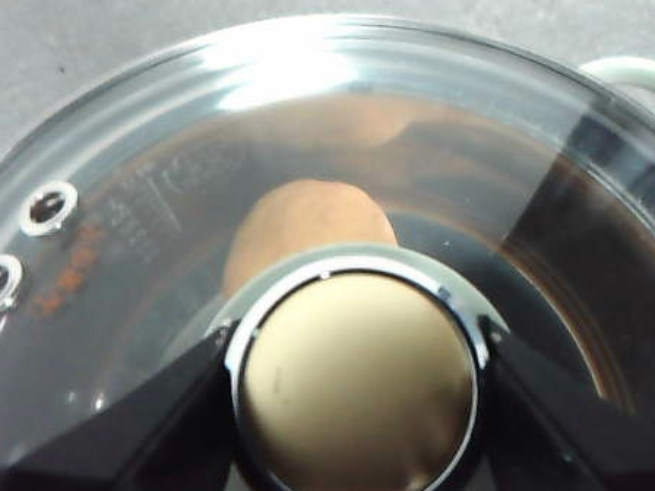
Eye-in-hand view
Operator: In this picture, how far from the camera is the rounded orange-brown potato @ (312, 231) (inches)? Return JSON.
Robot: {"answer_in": 7.4}
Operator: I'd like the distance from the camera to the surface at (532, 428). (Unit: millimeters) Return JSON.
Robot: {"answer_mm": 97}
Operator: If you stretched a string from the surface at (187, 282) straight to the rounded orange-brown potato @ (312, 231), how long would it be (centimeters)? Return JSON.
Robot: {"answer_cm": 4.3}
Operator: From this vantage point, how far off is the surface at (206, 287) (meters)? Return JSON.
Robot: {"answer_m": 0.201}
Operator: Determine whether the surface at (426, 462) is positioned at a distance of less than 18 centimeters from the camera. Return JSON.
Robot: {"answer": true}
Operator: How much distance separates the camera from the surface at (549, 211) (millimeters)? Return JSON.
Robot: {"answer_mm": 205}
